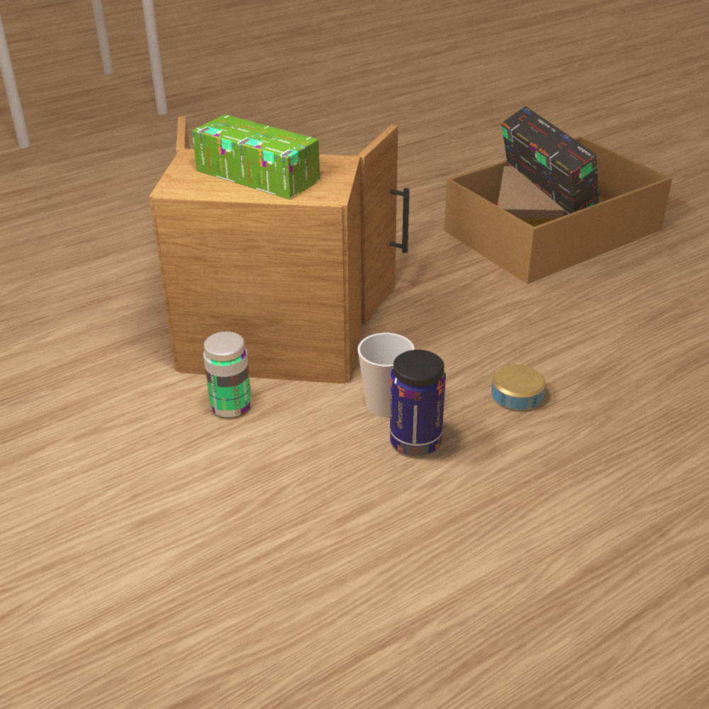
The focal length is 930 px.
What distance separates the cup seen at 380,373 from the camera in metres? Tell me briefly.
=> Around 1.4 metres.
From the camera, how far is the box seen at 551,160 in metres? Answer in a sentence.
=> It's about 1.8 metres away.
how far away is the box seen at 551,160 from the jar seen at 417,402
(in metres) Answer in a sentence.
=> It comes to 0.7 metres.
What's the distance from my viewpoint to the jar seen at 417,402 in metres? Tell me briefly.
=> 1.3 metres or so.
